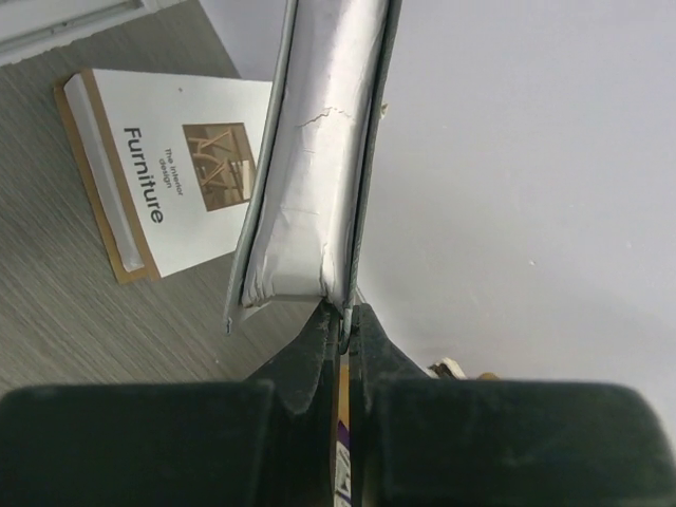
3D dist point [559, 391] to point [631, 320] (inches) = 23.5
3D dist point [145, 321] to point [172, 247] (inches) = 2.7
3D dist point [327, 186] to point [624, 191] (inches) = 16.9
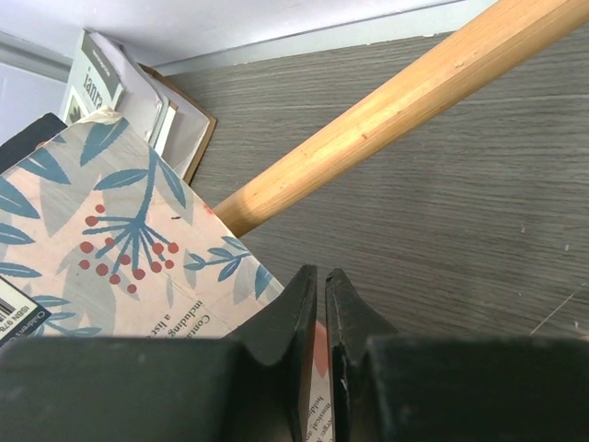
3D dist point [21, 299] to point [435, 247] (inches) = 7.4
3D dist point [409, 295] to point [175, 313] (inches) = 6.0
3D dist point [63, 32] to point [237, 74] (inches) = 9.2
